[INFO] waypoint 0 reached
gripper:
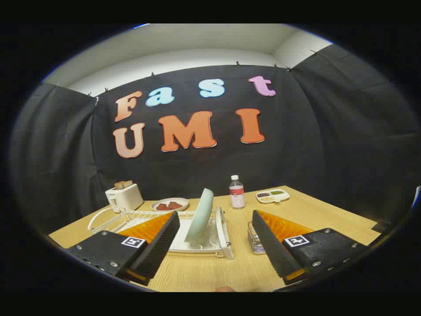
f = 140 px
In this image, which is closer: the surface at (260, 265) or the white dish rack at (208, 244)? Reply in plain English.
Between the surface at (260, 265) and the white dish rack at (208, 244), the one that comes first in depth is the surface at (260, 265).
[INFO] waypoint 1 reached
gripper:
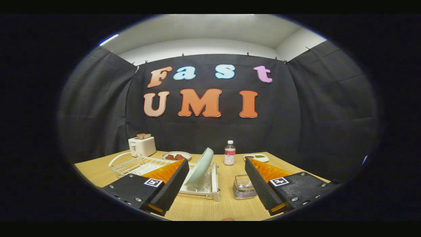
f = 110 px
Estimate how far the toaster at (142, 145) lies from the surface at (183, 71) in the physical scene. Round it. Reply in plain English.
The distance from the surface at (183, 71) to the toaster at (142, 145) is 78 cm.
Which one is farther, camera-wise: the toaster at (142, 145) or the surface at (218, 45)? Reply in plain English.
Between the toaster at (142, 145) and the surface at (218, 45), the more distant from the lens is the surface at (218, 45).
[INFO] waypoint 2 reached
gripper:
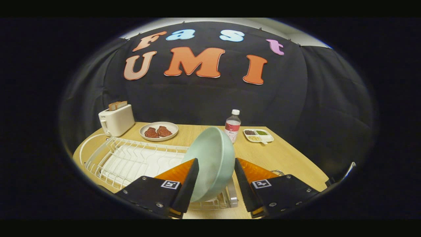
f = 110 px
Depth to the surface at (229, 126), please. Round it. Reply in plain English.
In camera coordinates, the surface at (229, 126) has a depth of 44 cm.
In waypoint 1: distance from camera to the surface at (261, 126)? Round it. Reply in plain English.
In camera coordinates, the surface at (261, 126) has a depth of 84 cm.
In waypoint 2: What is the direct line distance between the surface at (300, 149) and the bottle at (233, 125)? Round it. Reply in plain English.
distance from the surface at (300, 149) to the bottle at (233, 125) is roughly 82 cm
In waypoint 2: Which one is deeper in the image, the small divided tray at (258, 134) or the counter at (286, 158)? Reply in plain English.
Between the counter at (286, 158) and the small divided tray at (258, 134), the more distant from the lens is the small divided tray.
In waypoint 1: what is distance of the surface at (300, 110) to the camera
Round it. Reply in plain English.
The surface at (300, 110) sits 78 cm from the camera.
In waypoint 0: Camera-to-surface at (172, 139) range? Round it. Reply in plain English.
The surface at (172, 139) appears at a camera distance of 85 cm.
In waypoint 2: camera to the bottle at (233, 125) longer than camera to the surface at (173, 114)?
no
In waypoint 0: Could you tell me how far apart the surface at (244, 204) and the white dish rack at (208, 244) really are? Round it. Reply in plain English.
The Euclidean distance from the surface at (244, 204) to the white dish rack at (208, 244) measures 29 cm.
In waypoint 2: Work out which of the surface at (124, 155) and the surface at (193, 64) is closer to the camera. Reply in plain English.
Depth-wise, of the surface at (124, 155) and the surface at (193, 64), the nearer is the surface at (124, 155).
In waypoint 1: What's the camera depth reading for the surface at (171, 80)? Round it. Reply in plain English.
The camera sees the surface at (171, 80) at a depth of 90 cm.
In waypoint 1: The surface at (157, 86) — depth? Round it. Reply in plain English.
The distance from the camera to the surface at (157, 86) comes out to 91 cm.
